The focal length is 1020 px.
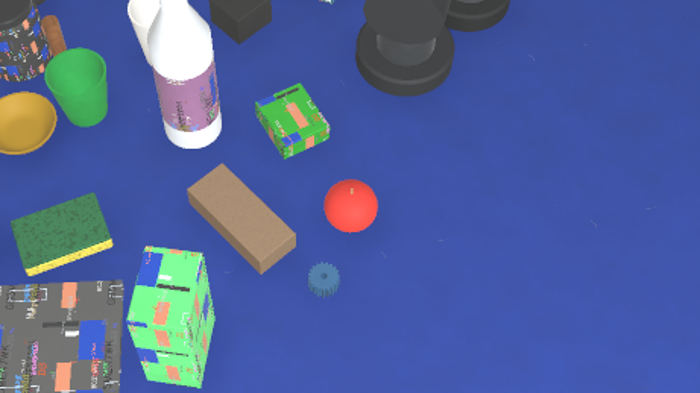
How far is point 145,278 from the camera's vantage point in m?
1.043

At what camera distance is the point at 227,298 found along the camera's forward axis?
1221mm

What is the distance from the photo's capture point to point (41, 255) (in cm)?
121.1

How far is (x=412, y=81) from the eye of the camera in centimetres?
135.4

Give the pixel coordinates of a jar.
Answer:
[11, 31]

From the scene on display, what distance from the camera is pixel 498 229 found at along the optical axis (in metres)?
1.284

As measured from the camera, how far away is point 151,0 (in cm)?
135.3

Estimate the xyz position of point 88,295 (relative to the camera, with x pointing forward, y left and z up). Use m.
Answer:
(1.203, 0.312, -0.118)

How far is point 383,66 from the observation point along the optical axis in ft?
4.476

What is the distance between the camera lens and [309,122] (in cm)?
131.9
